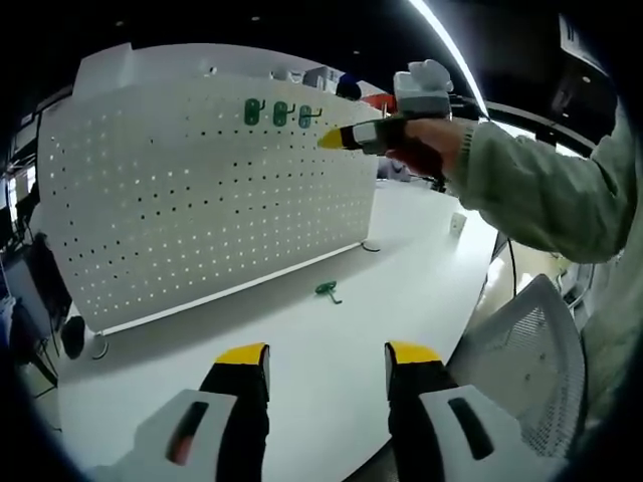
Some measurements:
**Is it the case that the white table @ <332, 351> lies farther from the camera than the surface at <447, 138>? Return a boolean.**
True

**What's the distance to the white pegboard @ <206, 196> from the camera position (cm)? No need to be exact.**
Approx. 28 cm.

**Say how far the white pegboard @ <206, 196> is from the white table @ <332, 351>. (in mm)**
Approx. 292 mm.

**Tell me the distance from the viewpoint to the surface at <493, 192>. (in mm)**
Approx. 154 mm.

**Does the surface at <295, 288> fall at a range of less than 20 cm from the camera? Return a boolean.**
False

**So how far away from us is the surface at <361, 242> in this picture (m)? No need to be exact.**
Approx. 0.60 m.

